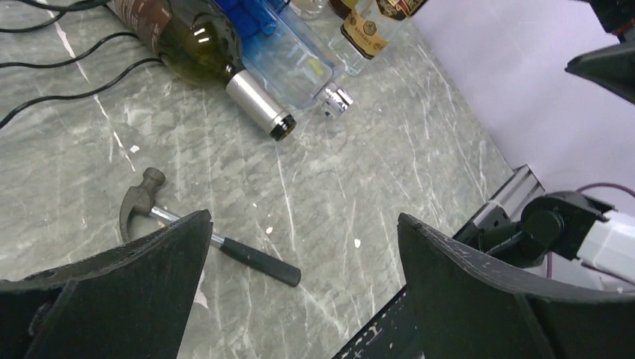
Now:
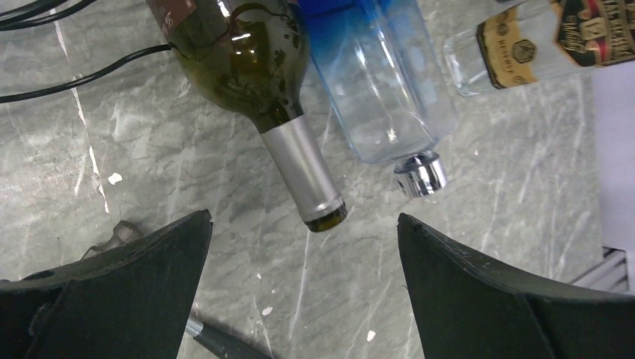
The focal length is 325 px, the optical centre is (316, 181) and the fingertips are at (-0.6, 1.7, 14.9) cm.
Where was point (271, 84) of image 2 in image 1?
[224, 57]
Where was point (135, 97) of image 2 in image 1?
[136, 99]
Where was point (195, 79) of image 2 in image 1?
[179, 67]
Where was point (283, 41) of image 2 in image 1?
[225, 33]
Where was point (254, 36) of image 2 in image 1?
[207, 31]
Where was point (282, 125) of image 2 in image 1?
[235, 75]
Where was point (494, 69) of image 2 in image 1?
[361, 47]
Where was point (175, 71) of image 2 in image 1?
[158, 81]
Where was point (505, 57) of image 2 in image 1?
[362, 36]
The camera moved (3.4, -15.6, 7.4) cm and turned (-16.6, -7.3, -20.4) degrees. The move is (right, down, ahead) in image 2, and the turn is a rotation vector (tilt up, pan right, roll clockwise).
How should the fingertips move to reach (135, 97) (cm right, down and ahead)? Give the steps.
Match in image 1: (136, 99)
Lens distortion: small
With the camera's turn undone = (136, 99) rotated by (16.6, 7.3, 20.4) degrees = (224, -62)
Parallax in y = -62 - 97 = -159 px
Pixels from centre = -62 - 181 = -243 px
Depth = (focal length × move down - pixels from centre × move ahead) / parallax = (325 × (-15.6) - (-243) × 7.4) / (-159) = (-5070 - (-1798.2)) / (-159) = -3271.8 / (-159) = 20.6 cm
Right of the camera = (x - centre x) × depth / focal length = (135 - 316) × 20.6 / 325 = -11.5 cm
Down from the camera = (y - centre y) × depth / focal length = (97 - 181) × 20.6 / 325 = -5.3 cm
Offset = (right, down, depth) - fingertips = (-11.5, -5.3, 20.6) - (-0.6, 1.7, 14.9) = (-10.9, -7.0, 5.7) cm
Between the fingers? no
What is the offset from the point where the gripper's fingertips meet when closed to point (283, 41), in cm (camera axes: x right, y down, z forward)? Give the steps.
Match in image 1: (225, 33)
Lens distortion: small
With the camera's turn undone = (225, 33) rotated by (16.6, 7.3, 20.4) degrees = (340, -118)
Parallax in y = -118 - 41 = -159 px
Pixels from centre = -118 - 181 = -299 px
Depth = (focal length × move down - pixels from centre × move ahead) / parallax = (325 × (-15.6) - (-299) × 7.4) / (-159) = (-5070 - (-2212.6)) / (-159) = -2857.4 / (-159) = 18.0 cm
Right of the camera = (x - centre x) × depth / focal length = (283 - 316) × 18.0 / 325 = -1.8 cm
Down from the camera = (y - centre y) × depth / focal length = (41 - 181) × 18.0 / 325 = -7.8 cm
Offset = (right, down, depth) - fingertips = (-1.8, -7.8, 18.0) - (-0.6, 1.7, 14.9) = (-1.2, -9.5, 3.1) cm
Between the fingers? no
